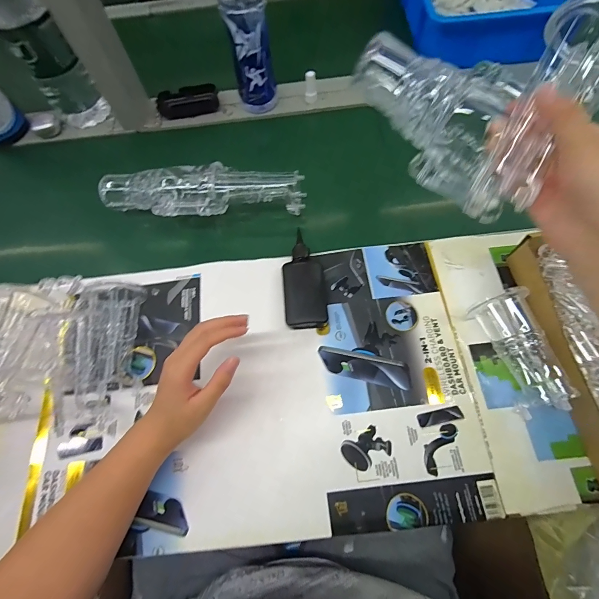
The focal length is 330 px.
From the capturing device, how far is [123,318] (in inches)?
15.88

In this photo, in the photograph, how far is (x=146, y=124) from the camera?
0.582 metres

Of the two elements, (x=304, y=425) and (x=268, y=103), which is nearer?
(x=304, y=425)

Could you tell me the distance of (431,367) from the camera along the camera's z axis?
40.1 centimetres

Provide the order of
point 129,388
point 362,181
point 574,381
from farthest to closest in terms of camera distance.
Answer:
point 362,181, point 129,388, point 574,381

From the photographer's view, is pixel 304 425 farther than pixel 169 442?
Yes

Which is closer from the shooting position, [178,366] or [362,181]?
[178,366]

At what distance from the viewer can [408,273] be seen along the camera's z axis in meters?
0.450

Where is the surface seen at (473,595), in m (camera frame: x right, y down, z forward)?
(0.236, 0.402, 0.442)

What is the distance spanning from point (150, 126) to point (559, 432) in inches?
29.81

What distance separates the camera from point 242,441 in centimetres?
38.3

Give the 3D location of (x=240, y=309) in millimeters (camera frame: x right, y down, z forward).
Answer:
(-78, 13, 432)

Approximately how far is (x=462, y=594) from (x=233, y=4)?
2.905 ft

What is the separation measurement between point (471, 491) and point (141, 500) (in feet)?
1.135

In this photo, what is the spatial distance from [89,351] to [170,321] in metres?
0.096

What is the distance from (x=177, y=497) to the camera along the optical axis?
1.167ft

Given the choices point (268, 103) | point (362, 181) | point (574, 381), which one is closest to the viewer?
point (574, 381)

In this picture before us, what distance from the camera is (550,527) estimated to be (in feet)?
1.519

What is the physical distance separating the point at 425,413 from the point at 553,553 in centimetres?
31.0

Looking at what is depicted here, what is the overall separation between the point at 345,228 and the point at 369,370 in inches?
26.12

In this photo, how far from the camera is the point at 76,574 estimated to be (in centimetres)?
29.6

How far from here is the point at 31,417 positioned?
40.0cm

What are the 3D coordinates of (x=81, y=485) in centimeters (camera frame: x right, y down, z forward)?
(-21.6, 18.5, 32.3)
